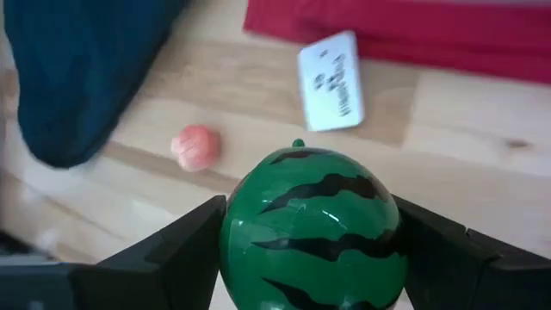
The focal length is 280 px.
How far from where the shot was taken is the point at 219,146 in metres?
0.197

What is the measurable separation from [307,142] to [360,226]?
0.107 meters

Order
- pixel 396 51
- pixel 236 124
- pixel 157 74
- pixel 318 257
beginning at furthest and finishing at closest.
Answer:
pixel 157 74 > pixel 236 124 > pixel 396 51 > pixel 318 257

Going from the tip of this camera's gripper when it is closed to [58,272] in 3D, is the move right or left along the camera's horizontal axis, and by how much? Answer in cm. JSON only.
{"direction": "left", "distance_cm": 3.8}

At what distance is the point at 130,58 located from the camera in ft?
0.655

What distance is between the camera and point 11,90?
283 millimetres

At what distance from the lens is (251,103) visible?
0.185m

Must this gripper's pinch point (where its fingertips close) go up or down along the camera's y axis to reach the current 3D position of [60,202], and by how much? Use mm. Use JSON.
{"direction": "down", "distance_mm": 28}

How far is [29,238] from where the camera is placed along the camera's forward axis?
304 millimetres

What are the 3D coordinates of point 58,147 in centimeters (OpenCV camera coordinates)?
(-18.2, -0.7, 23.1)

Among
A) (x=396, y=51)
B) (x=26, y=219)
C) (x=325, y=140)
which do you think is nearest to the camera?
(x=396, y=51)

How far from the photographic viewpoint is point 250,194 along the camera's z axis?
7.8 centimetres

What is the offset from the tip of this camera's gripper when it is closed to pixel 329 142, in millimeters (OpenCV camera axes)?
(22, -27, 59)

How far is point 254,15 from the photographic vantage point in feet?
0.568

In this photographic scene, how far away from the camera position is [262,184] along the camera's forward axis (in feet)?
0.254

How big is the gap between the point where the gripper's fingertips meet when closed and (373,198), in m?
0.039

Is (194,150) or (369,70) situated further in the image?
(194,150)

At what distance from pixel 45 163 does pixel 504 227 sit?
0.332 meters

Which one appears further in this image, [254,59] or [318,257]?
[254,59]

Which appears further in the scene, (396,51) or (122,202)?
(122,202)

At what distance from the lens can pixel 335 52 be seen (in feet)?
0.506

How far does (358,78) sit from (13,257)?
371mm

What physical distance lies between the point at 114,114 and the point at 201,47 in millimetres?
94

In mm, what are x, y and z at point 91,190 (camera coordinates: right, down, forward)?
(-170, 32, 255)

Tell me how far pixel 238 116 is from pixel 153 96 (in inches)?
3.02

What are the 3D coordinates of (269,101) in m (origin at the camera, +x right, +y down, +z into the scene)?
(-0.004, -0.036, 0.180)

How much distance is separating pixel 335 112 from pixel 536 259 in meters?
0.114
